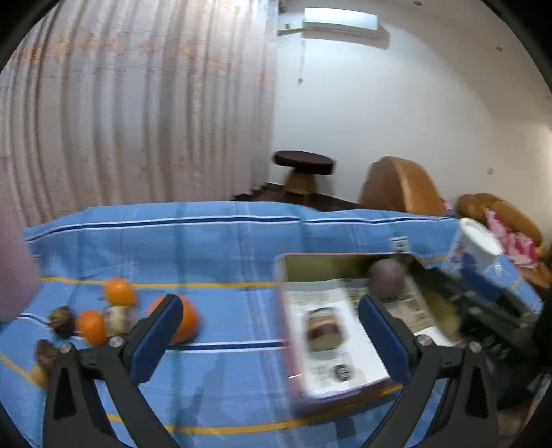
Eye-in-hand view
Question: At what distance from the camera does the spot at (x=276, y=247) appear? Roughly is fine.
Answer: 25 cm

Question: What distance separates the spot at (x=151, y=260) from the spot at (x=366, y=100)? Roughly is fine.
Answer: 246 cm

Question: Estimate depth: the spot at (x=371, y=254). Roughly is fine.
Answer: 24 cm

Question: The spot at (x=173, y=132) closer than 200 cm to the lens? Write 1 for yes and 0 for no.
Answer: 1

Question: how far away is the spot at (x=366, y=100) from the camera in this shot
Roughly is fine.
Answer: 177 cm

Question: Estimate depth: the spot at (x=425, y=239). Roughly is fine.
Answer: 30 cm

